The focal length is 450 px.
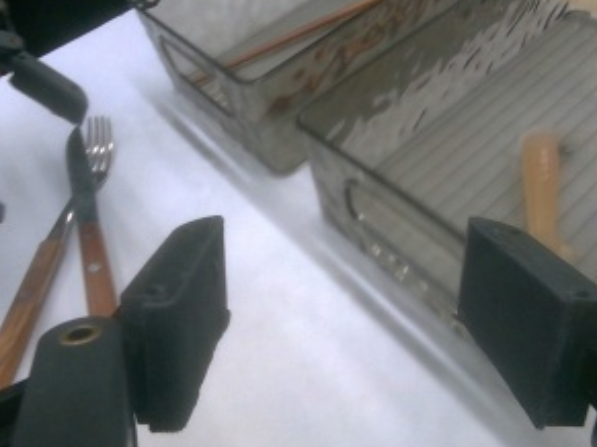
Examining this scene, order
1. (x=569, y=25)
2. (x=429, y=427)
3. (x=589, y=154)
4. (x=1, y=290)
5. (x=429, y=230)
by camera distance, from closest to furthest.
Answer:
(x=429, y=230)
(x=429, y=427)
(x=589, y=154)
(x=1, y=290)
(x=569, y=25)

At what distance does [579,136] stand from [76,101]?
289 millimetres

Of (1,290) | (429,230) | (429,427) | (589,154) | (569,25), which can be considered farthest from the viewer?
(569,25)

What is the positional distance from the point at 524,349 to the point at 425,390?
0.442ft

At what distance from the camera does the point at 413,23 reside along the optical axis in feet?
0.882

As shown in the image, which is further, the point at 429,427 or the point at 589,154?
the point at 589,154

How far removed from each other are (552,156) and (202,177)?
0.211m

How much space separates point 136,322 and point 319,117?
0.540 feet

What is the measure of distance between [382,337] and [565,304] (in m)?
0.156

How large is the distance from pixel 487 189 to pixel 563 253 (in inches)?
2.05

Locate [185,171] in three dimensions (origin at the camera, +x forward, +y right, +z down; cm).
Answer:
(30.6, -7.7, -3.6)

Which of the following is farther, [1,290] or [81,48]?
[81,48]

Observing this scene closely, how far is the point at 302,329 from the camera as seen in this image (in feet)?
0.749

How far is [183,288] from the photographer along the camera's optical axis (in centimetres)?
7.2

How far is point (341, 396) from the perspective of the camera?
8.13 inches

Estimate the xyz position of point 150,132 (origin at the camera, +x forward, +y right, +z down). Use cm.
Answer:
(33.6, -11.1, -6.9)

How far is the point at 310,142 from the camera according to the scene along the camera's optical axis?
20.4 centimetres

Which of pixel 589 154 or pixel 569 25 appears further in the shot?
pixel 569 25

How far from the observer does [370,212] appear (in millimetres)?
207

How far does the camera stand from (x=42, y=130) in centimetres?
35.8

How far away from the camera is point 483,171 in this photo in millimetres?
260

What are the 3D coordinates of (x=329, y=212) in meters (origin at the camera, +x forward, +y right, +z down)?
(0.248, 0.017, -0.006)

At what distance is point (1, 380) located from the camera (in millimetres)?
233
